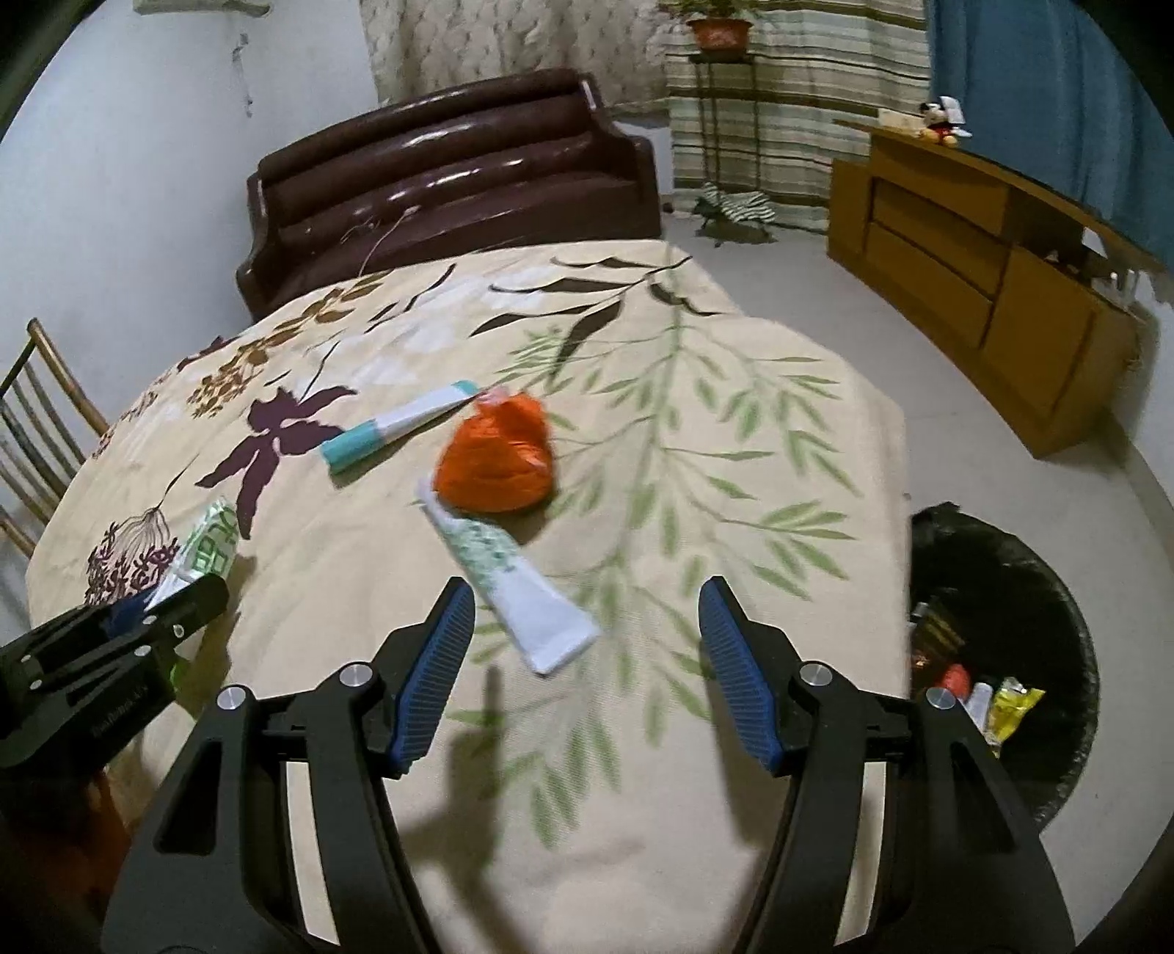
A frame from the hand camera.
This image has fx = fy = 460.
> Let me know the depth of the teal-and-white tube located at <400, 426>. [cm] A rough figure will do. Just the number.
21
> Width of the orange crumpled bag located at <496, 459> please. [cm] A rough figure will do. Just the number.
4
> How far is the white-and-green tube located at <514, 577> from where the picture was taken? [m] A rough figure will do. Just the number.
0.15
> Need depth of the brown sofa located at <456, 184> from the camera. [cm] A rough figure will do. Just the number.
178
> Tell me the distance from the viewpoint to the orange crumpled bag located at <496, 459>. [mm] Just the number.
152
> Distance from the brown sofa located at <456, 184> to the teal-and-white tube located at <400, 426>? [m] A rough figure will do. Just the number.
2.14
